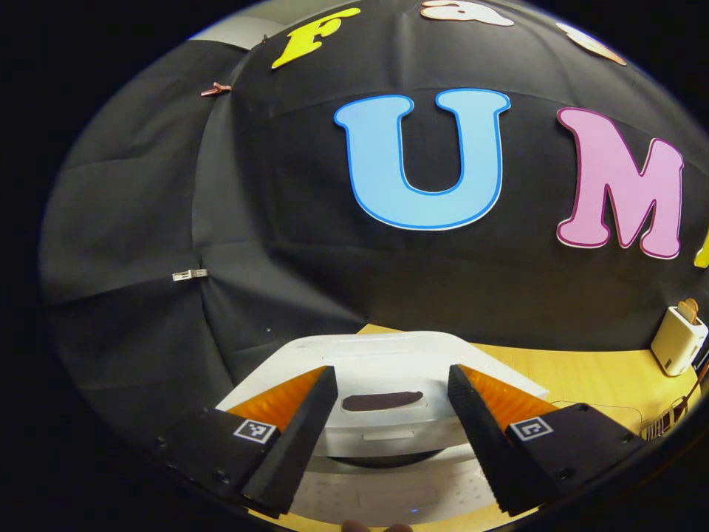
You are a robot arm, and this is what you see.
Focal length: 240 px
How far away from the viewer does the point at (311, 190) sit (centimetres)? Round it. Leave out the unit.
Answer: 50
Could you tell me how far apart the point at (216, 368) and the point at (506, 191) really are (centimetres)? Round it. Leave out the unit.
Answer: 90
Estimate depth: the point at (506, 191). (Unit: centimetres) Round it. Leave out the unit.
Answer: 32
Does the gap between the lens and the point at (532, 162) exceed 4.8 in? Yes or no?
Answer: Yes.
